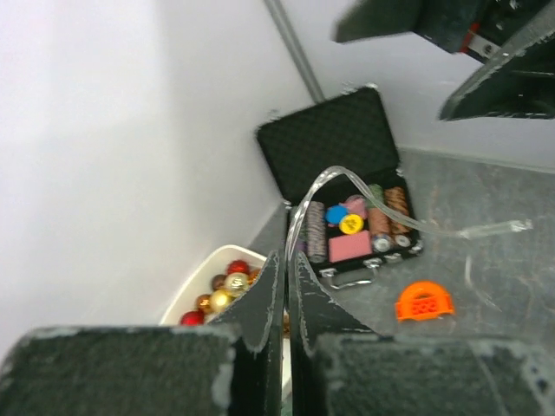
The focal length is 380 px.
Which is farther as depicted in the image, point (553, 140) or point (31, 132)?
point (553, 140)

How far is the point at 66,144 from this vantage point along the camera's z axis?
0.65m

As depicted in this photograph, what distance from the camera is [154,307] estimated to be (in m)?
0.84

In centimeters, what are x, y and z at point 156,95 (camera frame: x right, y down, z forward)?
(-23.4, -21.8, 73.9)

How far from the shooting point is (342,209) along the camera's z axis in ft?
2.88

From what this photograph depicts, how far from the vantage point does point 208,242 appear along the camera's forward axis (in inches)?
35.54

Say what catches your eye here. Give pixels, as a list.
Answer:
- thin clear strip [336,171]

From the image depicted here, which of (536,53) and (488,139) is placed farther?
(488,139)

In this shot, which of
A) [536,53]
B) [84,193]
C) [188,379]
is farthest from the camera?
[84,193]

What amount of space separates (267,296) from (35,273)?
2.326ft

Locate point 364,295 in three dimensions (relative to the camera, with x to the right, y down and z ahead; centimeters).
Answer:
(17.5, 17.5, 74.5)

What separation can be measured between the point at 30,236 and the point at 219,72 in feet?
1.59

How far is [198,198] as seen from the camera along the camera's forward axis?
2.814 feet

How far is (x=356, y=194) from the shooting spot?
888 mm

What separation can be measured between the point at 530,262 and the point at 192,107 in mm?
712

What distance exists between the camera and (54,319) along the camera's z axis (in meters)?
0.70

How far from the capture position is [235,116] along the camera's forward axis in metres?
0.88

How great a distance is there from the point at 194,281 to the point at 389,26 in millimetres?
748
